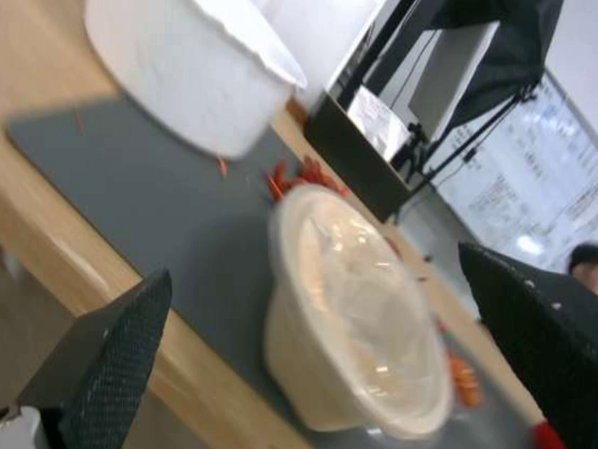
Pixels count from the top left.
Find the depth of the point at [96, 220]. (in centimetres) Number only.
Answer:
18.8
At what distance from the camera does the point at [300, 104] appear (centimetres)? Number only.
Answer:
70.5
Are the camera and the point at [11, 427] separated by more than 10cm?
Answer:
nope
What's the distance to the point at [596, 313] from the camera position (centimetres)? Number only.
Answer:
7.9
